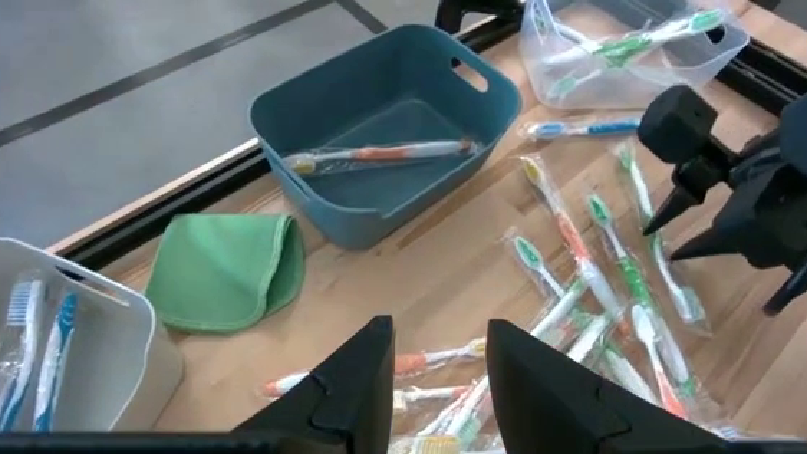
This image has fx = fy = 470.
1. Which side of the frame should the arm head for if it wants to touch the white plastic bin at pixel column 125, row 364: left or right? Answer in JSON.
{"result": "left"}
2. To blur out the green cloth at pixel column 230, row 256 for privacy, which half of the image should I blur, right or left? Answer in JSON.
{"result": "left"}
